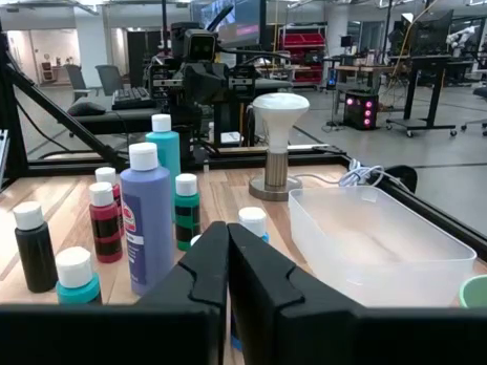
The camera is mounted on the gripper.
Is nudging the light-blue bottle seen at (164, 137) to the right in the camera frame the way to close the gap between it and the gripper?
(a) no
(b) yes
(b) yes
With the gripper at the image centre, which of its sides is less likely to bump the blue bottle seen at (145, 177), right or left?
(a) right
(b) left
(a) right
